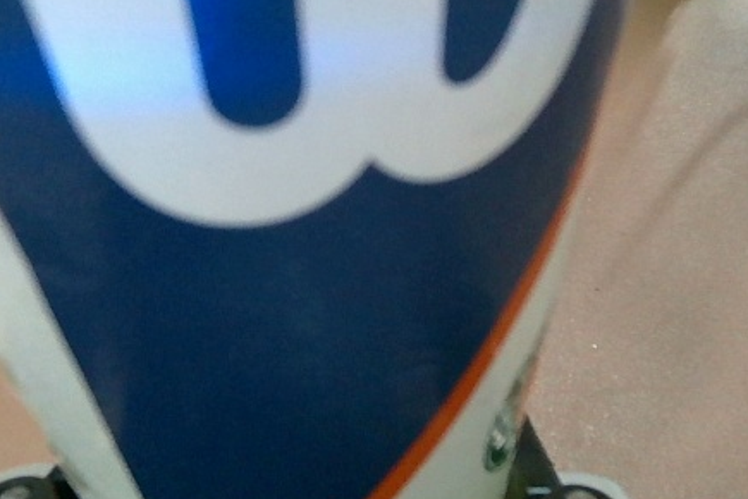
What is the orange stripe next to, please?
The orange stripe runs along the edge of the dark blue area, next to a whitish area.
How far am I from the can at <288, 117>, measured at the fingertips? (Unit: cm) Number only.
12.3
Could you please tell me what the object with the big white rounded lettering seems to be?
It appears to be a can or similar rounded container with a dark blue, white and orange label.
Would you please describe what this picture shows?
The picture is a blurry close-up of a dark blue, white and orange container in front of a pinkish-beige surface, with parts of dark gripper fingers visible at the bottom edge.
